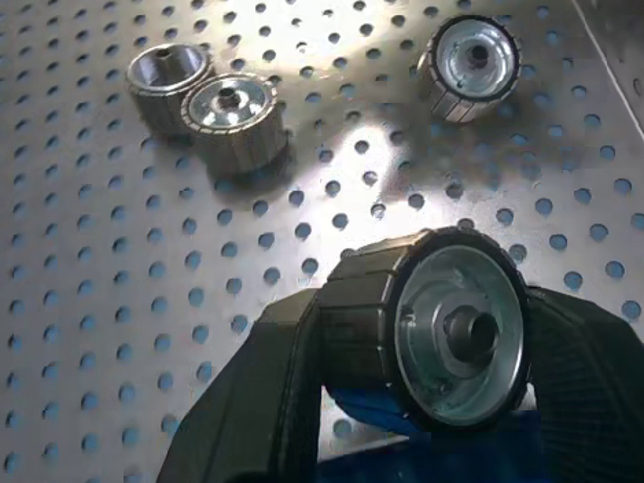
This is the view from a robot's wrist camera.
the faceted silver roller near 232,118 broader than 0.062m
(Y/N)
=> N
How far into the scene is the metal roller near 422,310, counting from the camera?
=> About 0.10m
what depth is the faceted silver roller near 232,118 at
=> About 0.21m
